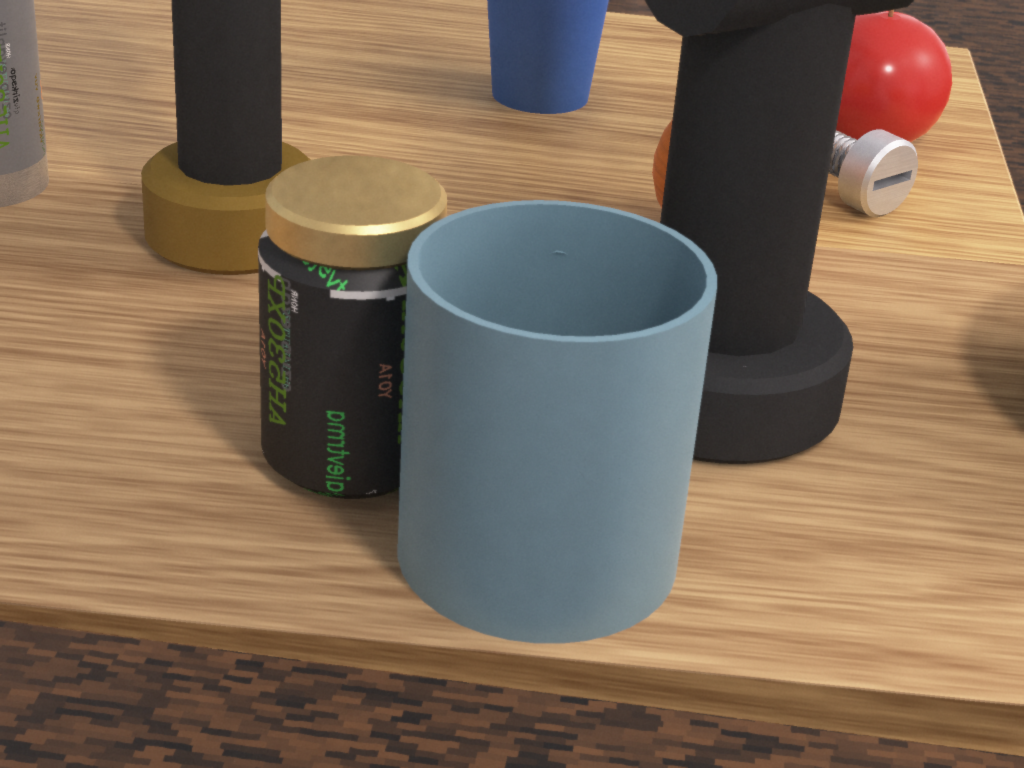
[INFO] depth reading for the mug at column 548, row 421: 45.9 cm
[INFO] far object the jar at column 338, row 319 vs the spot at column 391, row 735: The spot at column 391, row 735
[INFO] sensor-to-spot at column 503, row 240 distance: 52.2 cm
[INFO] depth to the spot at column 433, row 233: 49.8 cm
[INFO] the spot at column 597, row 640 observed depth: 50.1 cm
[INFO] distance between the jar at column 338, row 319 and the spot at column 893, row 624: 19.5 cm
